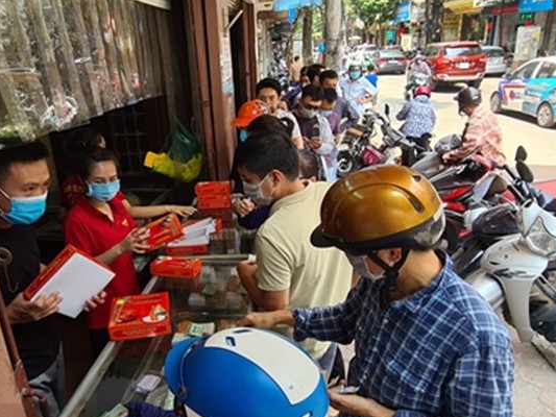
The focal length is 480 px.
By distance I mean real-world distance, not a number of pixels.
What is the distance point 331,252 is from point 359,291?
0.49 metres

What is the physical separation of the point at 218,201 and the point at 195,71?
1.32 metres

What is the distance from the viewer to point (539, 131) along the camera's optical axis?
1200cm

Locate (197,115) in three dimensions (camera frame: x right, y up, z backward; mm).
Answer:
(-763, 839, -4353)

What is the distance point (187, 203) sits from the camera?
4775mm

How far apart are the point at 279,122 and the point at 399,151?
5607 millimetres

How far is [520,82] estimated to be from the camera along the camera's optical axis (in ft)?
43.8

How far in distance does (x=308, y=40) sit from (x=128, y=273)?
18.4 m

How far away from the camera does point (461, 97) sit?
22.0 ft

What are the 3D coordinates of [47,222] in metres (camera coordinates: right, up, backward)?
(-2.23, -0.14, -4.34)

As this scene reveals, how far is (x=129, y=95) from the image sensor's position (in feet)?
10.3

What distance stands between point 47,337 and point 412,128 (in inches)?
281

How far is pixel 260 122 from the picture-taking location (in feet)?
13.9

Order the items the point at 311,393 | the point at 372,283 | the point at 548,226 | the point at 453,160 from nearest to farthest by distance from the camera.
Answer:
the point at 311,393 < the point at 372,283 < the point at 548,226 < the point at 453,160

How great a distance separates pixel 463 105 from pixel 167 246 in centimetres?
487

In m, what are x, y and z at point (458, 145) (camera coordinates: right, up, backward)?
(2.30, 0.80, -6.75)

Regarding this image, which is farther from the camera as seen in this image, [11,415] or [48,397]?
[48,397]

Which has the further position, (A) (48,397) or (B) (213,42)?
(B) (213,42)

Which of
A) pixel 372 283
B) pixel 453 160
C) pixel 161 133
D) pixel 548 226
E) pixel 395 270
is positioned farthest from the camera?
pixel 453 160

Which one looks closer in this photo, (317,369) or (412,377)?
(317,369)

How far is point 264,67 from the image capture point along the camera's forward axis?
14631 mm

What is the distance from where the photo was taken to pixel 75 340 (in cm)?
341

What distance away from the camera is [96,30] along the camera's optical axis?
2574 mm
